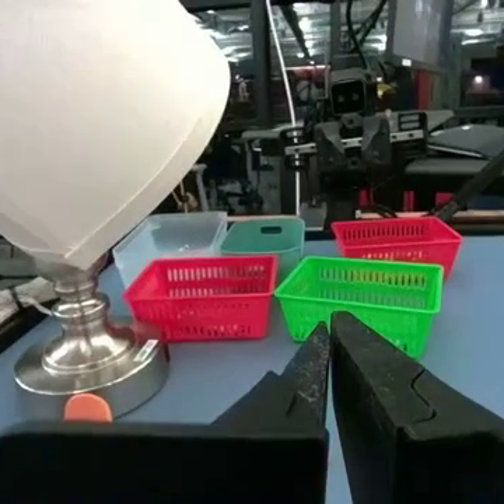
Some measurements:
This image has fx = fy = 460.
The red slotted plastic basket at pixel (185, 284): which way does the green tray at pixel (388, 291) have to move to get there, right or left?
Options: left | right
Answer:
left
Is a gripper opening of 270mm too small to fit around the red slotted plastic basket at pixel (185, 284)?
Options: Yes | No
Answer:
No
